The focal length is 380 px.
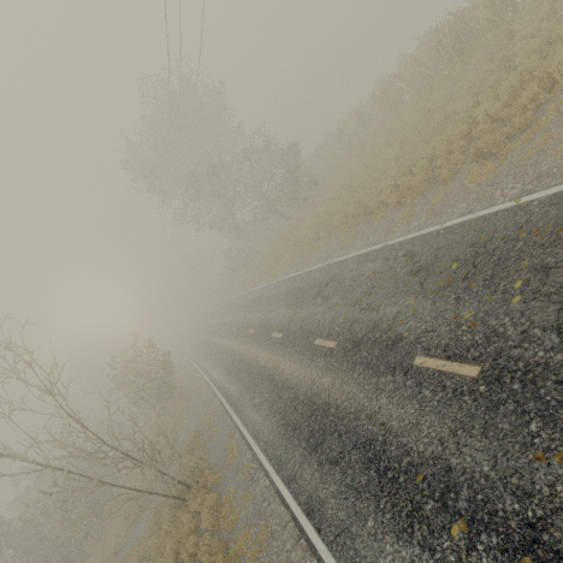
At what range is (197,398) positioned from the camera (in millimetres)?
23716

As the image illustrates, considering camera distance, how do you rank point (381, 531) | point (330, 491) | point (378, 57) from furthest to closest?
point (378, 57), point (330, 491), point (381, 531)

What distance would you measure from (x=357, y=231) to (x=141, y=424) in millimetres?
34916

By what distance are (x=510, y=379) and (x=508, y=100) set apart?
9.05 m

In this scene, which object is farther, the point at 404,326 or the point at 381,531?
the point at 404,326

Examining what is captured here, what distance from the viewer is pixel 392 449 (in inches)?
241

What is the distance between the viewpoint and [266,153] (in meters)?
29.4

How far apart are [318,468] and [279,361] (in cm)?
602

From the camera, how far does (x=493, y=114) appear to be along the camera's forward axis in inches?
427

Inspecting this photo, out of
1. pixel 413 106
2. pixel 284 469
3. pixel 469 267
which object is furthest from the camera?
pixel 413 106

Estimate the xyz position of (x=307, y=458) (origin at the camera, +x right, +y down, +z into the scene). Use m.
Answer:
(0.56, 3.91, 8.23)

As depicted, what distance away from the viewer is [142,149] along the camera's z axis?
102 feet

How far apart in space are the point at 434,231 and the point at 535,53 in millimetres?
6042

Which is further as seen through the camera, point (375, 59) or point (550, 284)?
point (375, 59)

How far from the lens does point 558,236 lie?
6.01m

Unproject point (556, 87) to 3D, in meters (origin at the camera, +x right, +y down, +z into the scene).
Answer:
(6.27, -4.40, 9.23)

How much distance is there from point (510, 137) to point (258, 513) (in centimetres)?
1101

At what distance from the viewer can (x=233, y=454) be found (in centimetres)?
1265

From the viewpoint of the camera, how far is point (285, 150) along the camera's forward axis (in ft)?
96.3

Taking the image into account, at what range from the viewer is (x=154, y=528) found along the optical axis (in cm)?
1434

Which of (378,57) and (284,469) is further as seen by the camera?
(378,57)
